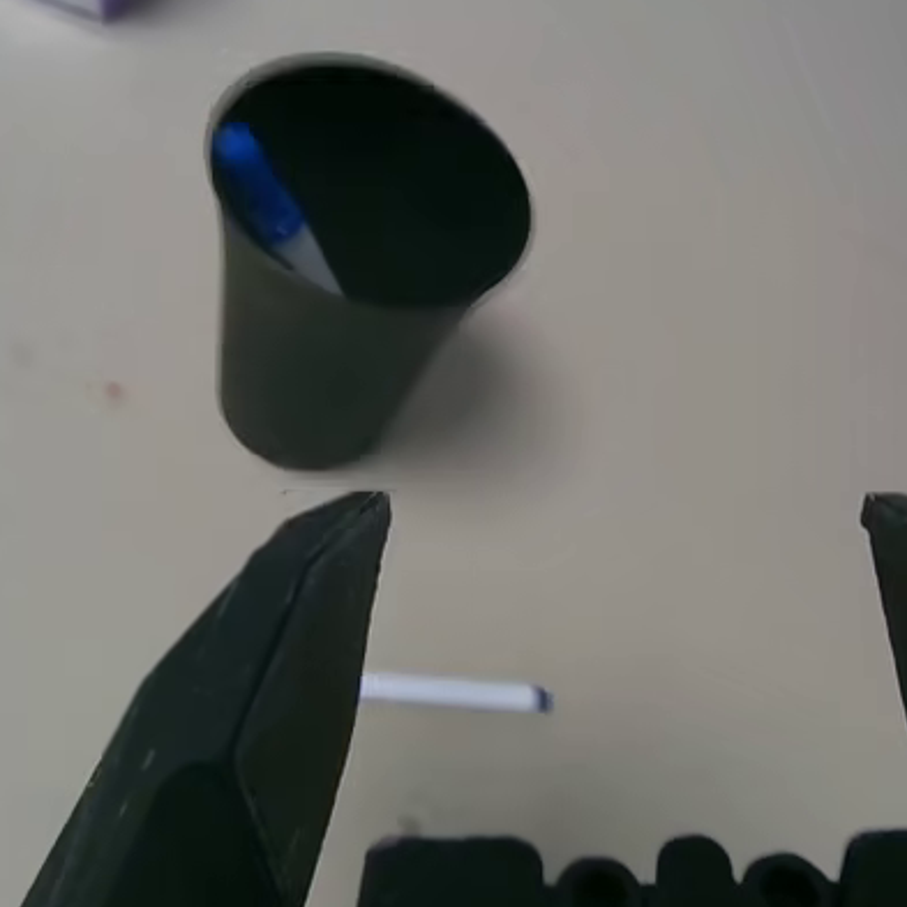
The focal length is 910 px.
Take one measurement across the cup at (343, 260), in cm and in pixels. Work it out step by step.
True size ~ 7.6 cm
Opposite edges: (225, 266), (522, 251)
Size in pixels = sqrt((522 - 225)**2 + (266 - 251)**2) = 297 px
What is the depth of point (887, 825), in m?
0.33
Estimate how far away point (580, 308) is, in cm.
38.7
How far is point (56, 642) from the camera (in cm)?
25.0
